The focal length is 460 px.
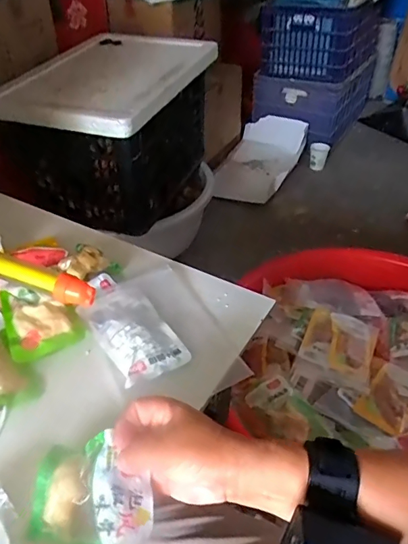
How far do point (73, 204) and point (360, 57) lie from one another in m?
1.316

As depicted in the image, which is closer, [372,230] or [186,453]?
[186,453]

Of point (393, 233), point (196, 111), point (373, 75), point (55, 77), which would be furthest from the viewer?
point (373, 75)

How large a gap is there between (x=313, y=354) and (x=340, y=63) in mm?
1267

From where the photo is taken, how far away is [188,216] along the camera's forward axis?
1.318m

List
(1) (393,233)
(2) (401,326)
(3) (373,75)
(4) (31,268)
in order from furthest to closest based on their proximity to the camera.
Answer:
(3) (373,75) → (1) (393,233) → (2) (401,326) → (4) (31,268)

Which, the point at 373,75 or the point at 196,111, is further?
the point at 373,75

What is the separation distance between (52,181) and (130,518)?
3.112ft

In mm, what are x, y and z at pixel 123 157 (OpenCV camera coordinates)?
(-177, -250, 995)

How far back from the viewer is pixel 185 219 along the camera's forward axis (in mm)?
1306

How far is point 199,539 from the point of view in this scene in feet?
1.434

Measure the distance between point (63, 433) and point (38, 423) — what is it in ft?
0.091

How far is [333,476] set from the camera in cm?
31.9

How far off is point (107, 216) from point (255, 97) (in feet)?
3.156

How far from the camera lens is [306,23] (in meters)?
1.585

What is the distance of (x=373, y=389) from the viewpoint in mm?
804

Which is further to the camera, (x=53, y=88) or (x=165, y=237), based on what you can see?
(x=165, y=237)

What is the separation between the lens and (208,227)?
58.06 inches

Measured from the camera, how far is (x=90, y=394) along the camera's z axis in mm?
476

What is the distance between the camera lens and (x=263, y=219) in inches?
60.07

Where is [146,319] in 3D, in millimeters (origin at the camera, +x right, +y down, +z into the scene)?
(-67, 55, 529)

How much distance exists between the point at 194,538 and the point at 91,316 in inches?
10.20

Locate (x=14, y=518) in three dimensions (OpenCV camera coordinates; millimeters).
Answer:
(-157, 204, 370)
